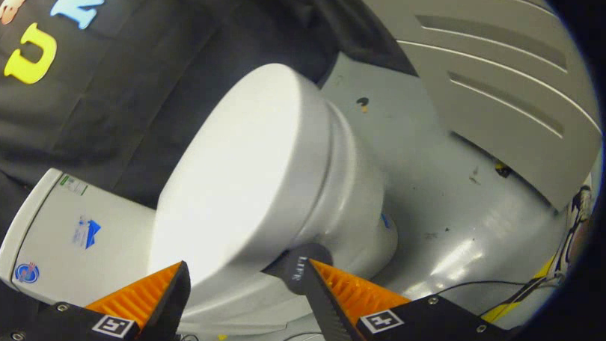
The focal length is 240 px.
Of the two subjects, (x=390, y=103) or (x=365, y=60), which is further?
(x=365, y=60)

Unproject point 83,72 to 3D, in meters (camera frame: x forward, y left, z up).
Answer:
(0.623, 0.873, 0.474)

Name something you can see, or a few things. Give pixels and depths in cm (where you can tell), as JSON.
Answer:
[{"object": "black cloth wall", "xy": [182, 57], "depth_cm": 78.0}, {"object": "white toilet lid", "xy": [242, 176]}, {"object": "grey floor", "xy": [451, 214], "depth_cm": 45.6}]

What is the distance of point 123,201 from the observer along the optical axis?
409 millimetres

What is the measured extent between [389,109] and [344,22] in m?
0.518

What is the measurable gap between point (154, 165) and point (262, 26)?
850 mm

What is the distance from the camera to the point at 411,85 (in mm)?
668

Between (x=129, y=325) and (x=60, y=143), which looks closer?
(x=129, y=325)

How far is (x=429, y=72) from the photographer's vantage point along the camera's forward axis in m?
0.347

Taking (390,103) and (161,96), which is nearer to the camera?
(390,103)

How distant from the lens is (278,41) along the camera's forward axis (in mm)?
910

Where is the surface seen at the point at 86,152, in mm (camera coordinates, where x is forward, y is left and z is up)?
(769, 943, 85)

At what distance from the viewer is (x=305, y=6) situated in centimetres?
83.7

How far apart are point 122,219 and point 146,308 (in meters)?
0.411

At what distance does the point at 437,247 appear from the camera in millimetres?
443

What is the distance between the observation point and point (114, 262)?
289mm

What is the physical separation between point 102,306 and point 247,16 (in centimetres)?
109.1

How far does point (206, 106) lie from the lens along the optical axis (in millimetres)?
920
